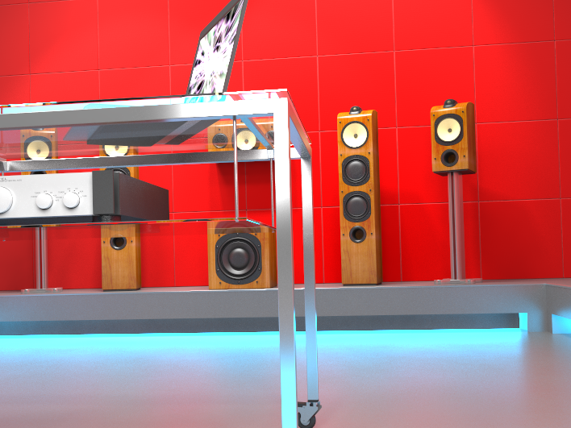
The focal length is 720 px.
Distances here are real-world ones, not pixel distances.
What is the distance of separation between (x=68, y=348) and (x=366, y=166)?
1.92 m

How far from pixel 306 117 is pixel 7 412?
3153 millimetres

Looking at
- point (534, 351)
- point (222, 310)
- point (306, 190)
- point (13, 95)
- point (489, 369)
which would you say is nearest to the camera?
point (306, 190)

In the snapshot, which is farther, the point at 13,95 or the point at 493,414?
the point at 13,95

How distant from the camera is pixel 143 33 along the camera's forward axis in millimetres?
4904

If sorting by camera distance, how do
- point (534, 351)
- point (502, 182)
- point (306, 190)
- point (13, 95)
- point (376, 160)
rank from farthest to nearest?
point (13, 95) → point (502, 182) → point (376, 160) → point (534, 351) → point (306, 190)

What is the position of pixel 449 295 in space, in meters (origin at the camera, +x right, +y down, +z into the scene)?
(0.87, 0.43, 3.80)

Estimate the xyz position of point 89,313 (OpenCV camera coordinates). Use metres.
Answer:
(-1.11, 0.56, 4.01)

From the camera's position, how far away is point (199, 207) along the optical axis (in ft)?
15.7

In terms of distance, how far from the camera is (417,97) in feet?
15.3

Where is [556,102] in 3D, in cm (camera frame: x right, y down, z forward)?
(170, -70, 458)

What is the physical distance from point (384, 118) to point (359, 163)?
66cm

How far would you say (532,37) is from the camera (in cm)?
462

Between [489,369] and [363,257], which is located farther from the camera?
[363,257]

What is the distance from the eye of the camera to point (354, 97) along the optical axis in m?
4.72

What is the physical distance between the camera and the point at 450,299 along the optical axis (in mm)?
3800

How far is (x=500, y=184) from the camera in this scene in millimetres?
4583

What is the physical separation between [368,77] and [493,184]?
1.06m

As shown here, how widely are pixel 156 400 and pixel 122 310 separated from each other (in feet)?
6.48

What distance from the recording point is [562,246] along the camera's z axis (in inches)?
178

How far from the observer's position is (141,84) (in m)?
4.88

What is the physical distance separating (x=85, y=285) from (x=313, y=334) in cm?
347

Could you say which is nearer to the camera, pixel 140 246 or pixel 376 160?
pixel 376 160
